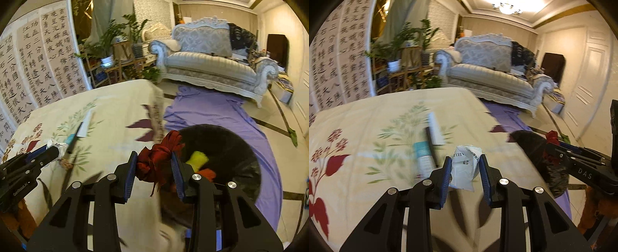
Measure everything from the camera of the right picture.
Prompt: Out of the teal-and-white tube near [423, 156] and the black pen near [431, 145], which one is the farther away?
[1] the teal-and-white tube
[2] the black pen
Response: [2]

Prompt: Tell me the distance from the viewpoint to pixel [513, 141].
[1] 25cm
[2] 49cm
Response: [1]

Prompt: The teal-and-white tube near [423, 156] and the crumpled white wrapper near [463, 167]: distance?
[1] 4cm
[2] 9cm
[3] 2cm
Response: [2]

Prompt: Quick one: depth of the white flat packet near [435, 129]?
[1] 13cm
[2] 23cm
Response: [2]

